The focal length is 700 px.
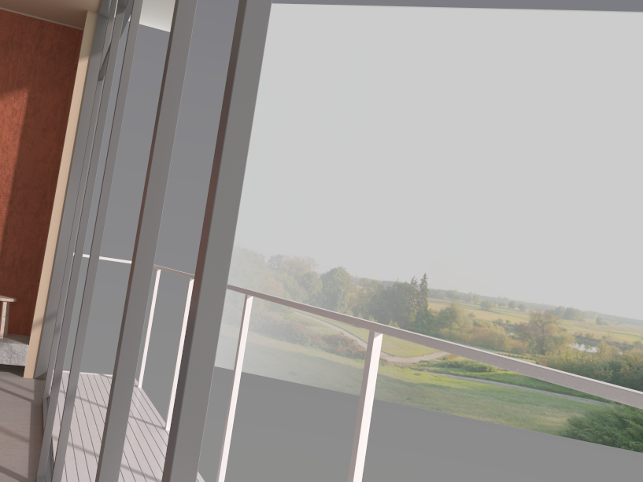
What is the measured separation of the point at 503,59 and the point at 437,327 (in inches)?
339

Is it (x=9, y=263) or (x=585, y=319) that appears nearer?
(x=9, y=263)

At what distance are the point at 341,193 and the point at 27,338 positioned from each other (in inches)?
678

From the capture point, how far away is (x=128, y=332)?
52.4 inches

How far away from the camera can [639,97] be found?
67.2 feet

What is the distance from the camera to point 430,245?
861 inches

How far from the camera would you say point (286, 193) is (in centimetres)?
2345

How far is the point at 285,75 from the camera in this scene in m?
23.9

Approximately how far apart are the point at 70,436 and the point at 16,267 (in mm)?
2788

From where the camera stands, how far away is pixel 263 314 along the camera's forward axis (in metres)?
23.3

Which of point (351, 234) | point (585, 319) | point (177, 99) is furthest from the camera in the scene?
point (351, 234)

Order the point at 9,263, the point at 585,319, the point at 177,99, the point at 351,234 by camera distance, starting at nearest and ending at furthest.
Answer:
the point at 177,99
the point at 9,263
the point at 585,319
the point at 351,234

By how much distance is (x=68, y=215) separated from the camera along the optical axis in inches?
232

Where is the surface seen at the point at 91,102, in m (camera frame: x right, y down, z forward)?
(-1.97, -1.19, 5.95)

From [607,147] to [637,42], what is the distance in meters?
3.23

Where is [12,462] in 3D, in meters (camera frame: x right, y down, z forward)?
(-1.61, 1.16, 3.64)

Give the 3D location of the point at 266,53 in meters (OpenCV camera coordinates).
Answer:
(-1.92, -6.54, 24.15)

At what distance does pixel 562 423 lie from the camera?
20296 millimetres

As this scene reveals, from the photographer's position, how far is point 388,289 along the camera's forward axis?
72.6 ft

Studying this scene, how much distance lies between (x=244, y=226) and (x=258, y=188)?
4.52 feet

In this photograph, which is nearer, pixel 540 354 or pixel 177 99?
pixel 177 99

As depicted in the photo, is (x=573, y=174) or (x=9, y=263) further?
(x=573, y=174)

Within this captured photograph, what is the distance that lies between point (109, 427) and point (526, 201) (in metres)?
21.0
